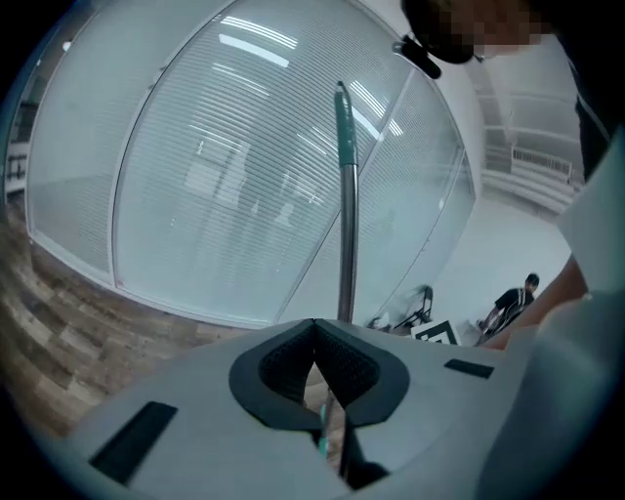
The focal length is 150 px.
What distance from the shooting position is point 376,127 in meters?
0.624

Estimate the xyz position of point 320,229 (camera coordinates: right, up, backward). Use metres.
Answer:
(0.049, 0.099, -0.774)

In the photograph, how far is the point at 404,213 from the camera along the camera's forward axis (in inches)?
37.12

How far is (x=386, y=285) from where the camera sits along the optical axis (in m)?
1.216

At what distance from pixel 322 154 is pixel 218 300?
92.7cm

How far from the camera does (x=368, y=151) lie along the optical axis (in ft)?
2.208

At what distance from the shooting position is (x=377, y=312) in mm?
1378

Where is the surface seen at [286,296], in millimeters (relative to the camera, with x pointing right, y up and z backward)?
(-153, -294, -876)

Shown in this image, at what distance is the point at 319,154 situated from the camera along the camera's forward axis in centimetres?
60.5

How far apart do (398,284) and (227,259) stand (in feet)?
4.779

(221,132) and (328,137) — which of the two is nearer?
(221,132)

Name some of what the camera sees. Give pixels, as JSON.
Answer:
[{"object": "handle", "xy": [346, 225]}]

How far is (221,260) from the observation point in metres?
0.648

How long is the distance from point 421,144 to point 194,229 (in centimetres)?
144.2

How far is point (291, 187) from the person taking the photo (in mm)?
631

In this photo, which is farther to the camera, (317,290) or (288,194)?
(317,290)

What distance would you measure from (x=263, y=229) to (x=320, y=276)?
0.450m

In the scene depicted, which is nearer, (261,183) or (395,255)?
(261,183)
